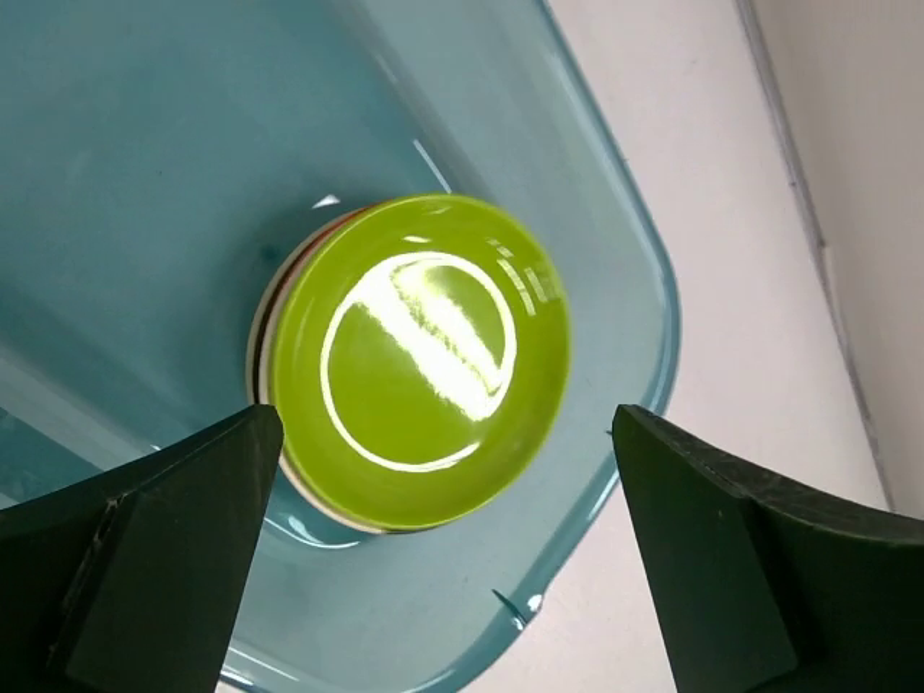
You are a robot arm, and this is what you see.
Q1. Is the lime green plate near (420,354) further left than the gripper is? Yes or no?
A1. yes

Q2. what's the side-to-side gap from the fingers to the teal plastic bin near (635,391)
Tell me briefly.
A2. 13.0 cm to the right.

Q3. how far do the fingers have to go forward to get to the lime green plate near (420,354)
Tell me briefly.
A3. 7.6 cm or so.

